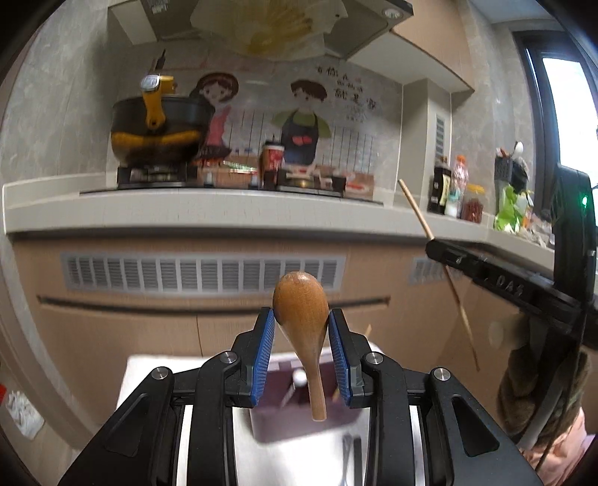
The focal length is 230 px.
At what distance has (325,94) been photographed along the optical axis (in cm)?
84.5

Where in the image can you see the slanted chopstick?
(419,212)

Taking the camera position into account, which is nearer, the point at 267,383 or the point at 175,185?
the point at 267,383

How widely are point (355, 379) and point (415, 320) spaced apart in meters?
0.641

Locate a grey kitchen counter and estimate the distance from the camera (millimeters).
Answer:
[187, 212], 313 millimeters

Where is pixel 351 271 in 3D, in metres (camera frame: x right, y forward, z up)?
(0.107, 0.467, -0.040)

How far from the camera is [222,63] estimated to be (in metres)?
0.674

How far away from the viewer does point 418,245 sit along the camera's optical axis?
510 millimetres

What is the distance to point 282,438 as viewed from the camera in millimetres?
259

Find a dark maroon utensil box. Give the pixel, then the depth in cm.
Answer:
(299, 414), 24.1 cm

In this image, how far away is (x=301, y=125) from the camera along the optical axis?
2.841 feet

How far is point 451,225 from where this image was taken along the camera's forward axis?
49.5cm

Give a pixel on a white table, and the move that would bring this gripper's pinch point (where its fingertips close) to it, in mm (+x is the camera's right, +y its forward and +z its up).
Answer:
(138, 370), offset (-318, 196, -197)

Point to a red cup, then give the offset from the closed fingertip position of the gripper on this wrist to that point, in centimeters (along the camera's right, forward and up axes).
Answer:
(273, 160), offset (-9.9, 67.6, 37.8)

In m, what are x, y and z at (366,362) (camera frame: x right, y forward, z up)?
(0.025, 0.077, -0.041)

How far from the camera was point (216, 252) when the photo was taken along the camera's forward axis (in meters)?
0.371

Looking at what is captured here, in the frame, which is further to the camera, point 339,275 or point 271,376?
point 339,275

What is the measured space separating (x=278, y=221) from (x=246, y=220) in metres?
0.052

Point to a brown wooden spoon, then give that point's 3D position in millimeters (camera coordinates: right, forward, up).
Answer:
(302, 318), at (2, 118, -35)

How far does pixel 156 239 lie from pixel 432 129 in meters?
1.160

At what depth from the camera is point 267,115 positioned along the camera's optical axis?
0.813m

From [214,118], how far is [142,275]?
0.710 metres

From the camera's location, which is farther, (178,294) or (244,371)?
(178,294)
